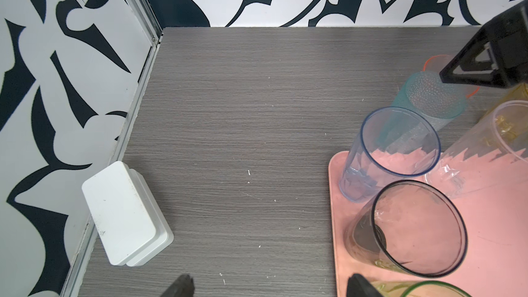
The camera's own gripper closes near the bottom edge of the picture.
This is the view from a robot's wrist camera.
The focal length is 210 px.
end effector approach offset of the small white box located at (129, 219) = 17.2 cm
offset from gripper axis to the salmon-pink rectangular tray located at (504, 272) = 34.4 cm right and 17.0 cm down
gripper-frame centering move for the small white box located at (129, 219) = 19.4 cm left and 10.1 cm down
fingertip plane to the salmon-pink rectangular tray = 13.7 cm
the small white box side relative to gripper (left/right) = left
